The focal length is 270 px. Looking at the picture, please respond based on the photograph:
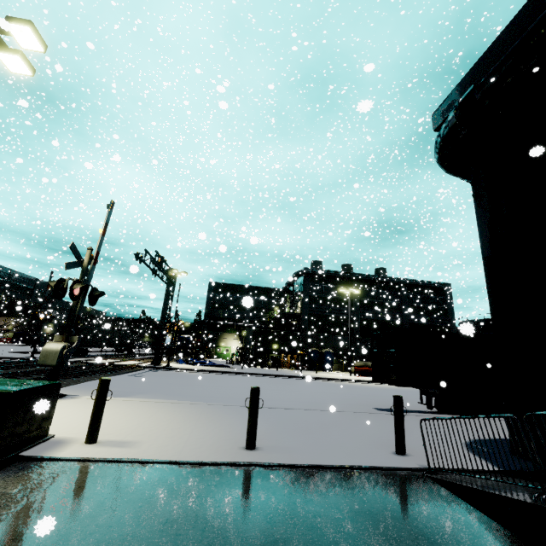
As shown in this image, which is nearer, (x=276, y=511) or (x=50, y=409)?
(x=276, y=511)

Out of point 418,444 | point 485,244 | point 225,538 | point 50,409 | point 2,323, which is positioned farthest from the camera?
point 2,323

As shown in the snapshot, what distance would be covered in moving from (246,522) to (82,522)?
6.00 ft

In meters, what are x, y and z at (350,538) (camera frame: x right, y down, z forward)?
(0.88, 3.03, 3.11)

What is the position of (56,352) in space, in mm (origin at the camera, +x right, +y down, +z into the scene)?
(-6820, 2516, 8609)

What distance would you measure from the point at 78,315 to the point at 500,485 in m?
12.1

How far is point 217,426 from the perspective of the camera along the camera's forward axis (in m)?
6.90

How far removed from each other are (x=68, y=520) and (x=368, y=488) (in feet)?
13.4

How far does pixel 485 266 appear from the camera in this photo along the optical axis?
7652 millimetres

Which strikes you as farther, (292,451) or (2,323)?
(2,323)

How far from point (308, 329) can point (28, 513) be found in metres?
38.3

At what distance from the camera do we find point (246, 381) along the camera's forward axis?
19.8m

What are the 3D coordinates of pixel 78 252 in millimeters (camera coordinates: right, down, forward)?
(-6934, -713, 9711)

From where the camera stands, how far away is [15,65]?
8250 millimetres

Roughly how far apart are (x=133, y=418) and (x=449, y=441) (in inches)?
326

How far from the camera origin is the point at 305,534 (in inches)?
123

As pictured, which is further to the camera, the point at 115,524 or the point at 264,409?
the point at 264,409

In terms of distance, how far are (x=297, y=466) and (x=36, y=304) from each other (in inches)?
3333

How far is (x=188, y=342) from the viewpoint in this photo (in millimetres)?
39375

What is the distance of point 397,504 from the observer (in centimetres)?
393

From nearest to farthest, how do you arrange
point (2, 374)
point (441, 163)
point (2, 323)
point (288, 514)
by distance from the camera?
point (288, 514), point (441, 163), point (2, 374), point (2, 323)

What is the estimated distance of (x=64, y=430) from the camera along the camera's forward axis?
583 cm

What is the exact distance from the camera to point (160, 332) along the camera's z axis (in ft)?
85.0
